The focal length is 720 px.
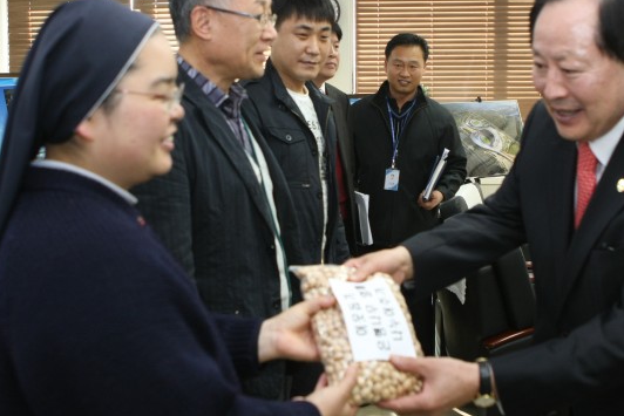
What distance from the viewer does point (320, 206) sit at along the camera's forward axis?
251 centimetres

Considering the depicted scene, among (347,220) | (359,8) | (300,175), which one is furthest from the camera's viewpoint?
(359,8)

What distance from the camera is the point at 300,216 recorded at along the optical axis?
2352 millimetres

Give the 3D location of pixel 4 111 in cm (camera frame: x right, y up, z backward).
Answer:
(-247, 78, -583)

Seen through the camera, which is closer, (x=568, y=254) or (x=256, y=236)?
(x=568, y=254)

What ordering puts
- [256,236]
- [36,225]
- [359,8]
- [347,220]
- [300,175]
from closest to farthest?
1. [36,225]
2. [256,236]
3. [300,175]
4. [347,220]
5. [359,8]

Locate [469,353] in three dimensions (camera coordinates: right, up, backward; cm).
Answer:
(74, -68, -345)

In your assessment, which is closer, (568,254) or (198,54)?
(568,254)

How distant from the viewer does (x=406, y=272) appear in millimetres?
1687

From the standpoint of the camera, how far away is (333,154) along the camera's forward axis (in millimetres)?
2930

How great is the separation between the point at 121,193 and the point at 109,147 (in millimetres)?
69

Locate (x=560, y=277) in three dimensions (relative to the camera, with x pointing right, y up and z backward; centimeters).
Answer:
(50, -14, -147)

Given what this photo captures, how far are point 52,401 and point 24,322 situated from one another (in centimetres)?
10

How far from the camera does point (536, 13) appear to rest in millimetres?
1392

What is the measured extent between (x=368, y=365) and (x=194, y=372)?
1.36 feet

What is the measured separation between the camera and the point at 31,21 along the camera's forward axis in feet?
22.0

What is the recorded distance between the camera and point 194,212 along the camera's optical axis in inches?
71.4

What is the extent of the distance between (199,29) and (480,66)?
16.4ft

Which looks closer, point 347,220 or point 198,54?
point 198,54

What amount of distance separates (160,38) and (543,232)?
89 cm

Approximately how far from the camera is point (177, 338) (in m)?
0.94

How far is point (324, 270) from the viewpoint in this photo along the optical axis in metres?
1.51

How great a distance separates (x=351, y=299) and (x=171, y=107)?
20.4 inches
